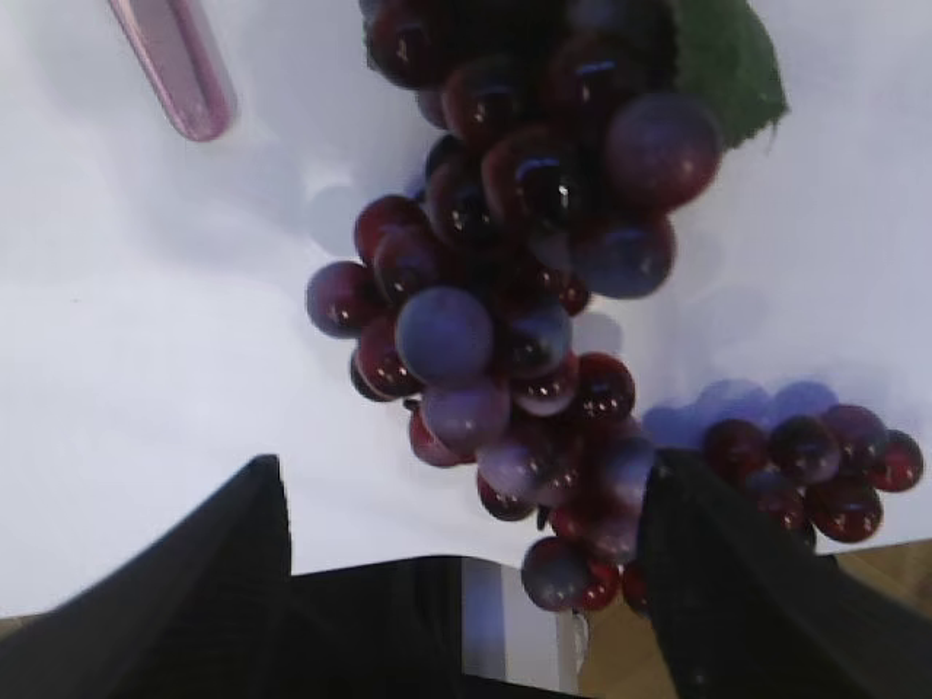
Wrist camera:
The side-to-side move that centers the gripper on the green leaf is 4.6 cm to the right.
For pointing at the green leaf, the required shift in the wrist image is up.
